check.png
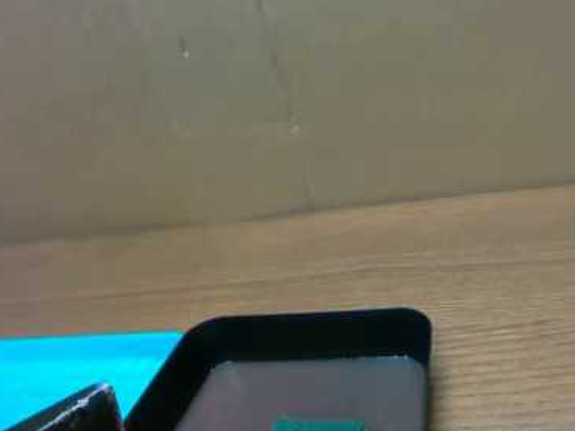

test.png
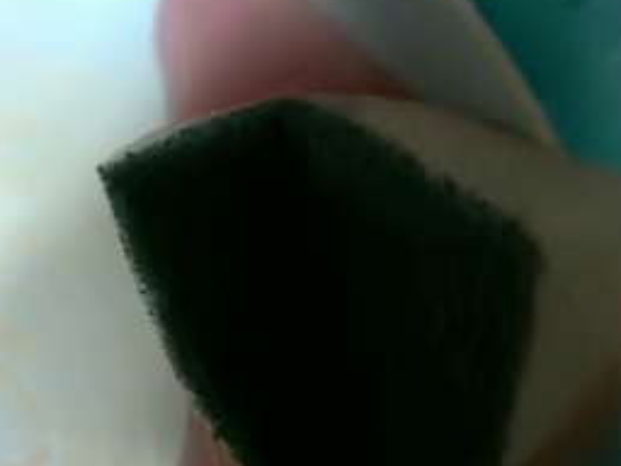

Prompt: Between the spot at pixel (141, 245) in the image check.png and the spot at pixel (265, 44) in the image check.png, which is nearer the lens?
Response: The spot at pixel (265, 44) in the image check.png, it seems.

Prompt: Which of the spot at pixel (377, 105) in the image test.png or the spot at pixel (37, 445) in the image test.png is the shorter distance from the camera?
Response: I'd say the spot at pixel (377, 105) in the image test.png.

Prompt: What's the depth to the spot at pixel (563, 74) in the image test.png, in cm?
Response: That's 9.3 cm.

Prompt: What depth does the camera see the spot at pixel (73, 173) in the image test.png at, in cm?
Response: 10.6 cm from the camera.

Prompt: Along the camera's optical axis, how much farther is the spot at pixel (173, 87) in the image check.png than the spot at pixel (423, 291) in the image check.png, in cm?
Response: Around 19.0 cm deeper.

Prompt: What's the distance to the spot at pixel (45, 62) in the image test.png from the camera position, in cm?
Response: I'd estimate 10.4 cm.

